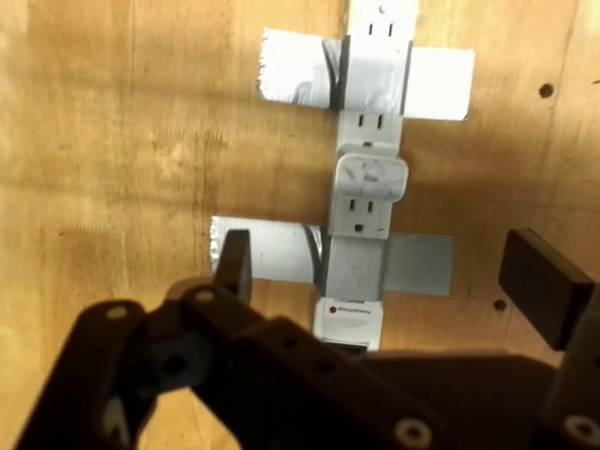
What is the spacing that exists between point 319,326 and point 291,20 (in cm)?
22.2

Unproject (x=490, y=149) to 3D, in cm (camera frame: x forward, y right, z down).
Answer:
(33.4, 13.9, -5.6)

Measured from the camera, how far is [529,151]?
332 millimetres

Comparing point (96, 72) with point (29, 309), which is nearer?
point (96, 72)

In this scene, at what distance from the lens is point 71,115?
354 millimetres

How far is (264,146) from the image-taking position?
1.138 ft

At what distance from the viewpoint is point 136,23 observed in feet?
1.102

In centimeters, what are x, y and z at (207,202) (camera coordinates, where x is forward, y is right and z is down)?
(35.9, -7.2, -1.7)

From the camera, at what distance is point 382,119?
12.27 inches

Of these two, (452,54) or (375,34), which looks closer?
(375,34)

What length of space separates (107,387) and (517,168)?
327 mm

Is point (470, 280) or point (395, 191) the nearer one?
point (395, 191)

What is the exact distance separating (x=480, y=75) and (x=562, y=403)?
0.296m

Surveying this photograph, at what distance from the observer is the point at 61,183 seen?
1.199 feet

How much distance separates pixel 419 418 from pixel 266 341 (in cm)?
3.2

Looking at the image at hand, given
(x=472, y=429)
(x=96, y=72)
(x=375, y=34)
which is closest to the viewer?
(x=472, y=429)

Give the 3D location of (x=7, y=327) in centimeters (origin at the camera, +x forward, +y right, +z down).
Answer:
(39.3, -24.9, 8.8)

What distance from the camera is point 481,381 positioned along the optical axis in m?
0.091

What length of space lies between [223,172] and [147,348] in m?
0.257

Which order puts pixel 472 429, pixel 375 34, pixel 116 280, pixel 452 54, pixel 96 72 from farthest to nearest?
pixel 116 280 > pixel 96 72 > pixel 452 54 > pixel 375 34 > pixel 472 429

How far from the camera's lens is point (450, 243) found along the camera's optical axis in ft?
1.150

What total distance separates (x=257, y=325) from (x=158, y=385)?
0.121 feet

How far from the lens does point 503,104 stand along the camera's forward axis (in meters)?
0.327
